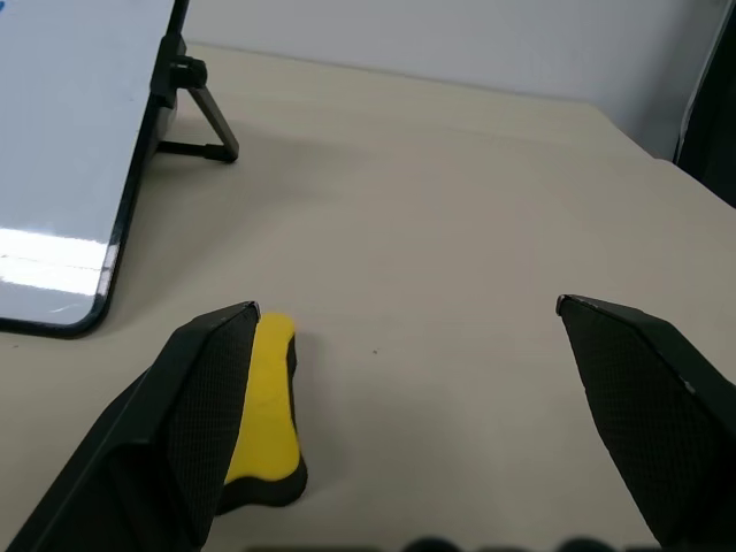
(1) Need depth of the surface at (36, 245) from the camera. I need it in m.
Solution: About 0.188m.
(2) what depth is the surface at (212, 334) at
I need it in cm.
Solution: About 7.6cm.
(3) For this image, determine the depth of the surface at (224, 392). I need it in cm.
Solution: 8.1cm or so.
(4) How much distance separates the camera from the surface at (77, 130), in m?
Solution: I'd estimate 0.202m.
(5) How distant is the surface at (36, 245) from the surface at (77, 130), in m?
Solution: It's about 0.055m.
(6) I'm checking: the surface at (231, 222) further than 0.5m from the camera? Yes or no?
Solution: no
